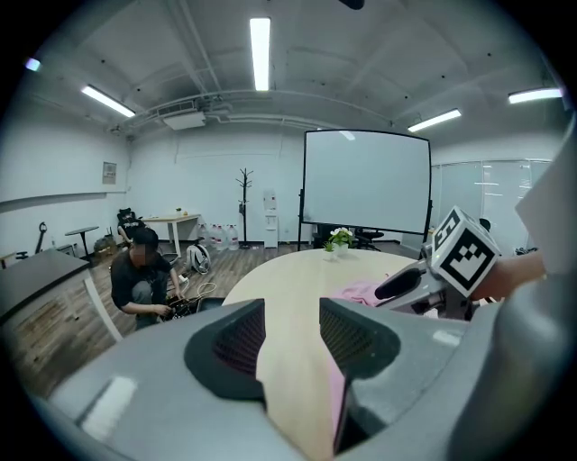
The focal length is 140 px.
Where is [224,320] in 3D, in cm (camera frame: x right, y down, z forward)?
(-4.0, 5.3, 6.9)

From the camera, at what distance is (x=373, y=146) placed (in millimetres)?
956

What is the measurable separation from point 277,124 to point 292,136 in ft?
1.542

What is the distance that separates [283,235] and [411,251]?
350.6cm

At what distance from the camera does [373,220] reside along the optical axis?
1098 millimetres

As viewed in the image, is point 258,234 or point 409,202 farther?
point 258,234

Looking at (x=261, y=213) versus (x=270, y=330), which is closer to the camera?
(x=270, y=330)

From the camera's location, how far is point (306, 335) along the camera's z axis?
0.240 metres

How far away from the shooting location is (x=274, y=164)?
2845mm

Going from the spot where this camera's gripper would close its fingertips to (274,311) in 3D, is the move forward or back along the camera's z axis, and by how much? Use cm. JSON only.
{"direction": "forward", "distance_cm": 19.9}

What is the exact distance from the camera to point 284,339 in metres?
0.228

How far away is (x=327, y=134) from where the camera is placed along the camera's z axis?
105.6 centimetres

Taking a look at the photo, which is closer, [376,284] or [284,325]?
[284,325]

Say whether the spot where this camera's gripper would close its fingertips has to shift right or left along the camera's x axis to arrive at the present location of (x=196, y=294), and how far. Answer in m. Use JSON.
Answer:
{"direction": "left", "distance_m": 1.068}

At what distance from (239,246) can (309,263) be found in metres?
2.691

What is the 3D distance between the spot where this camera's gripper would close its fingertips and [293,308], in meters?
0.254

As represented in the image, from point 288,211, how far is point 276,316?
2851 mm

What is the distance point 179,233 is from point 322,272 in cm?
366.8

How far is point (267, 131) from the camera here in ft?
8.866

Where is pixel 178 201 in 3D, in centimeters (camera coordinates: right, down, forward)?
(-268.6, -76.4, 267.0)

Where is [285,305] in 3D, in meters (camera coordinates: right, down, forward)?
(-0.014, 0.190, 0.332)

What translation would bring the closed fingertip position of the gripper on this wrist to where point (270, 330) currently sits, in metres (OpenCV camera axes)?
(-0.051, 0.152, 0.139)

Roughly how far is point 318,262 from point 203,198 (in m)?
3.152

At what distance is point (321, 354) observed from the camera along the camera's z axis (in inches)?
7.67

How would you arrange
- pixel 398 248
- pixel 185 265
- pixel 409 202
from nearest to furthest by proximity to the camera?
pixel 409 202
pixel 185 265
pixel 398 248

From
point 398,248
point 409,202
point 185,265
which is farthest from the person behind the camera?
point 398,248

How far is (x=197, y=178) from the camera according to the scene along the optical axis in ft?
8.725
